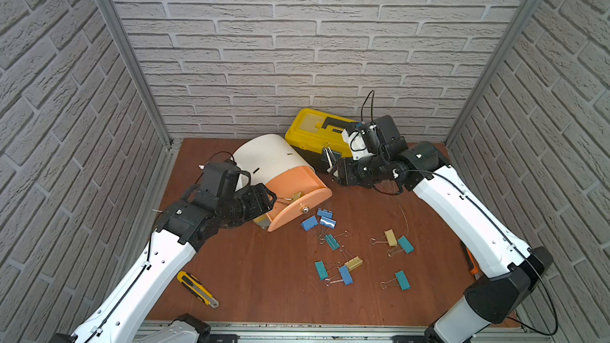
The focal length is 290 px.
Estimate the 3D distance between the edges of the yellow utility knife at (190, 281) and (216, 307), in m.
0.108
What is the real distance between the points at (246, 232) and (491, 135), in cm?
89.4
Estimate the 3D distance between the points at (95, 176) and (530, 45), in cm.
128.5
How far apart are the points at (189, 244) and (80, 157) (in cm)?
49.3
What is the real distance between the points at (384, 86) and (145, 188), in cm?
96.4
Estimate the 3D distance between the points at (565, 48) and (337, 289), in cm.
86.0
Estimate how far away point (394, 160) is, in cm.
53.0
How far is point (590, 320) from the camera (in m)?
0.672
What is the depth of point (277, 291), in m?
0.855
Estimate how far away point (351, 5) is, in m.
0.860
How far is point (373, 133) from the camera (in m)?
0.574
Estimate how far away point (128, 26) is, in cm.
90.3
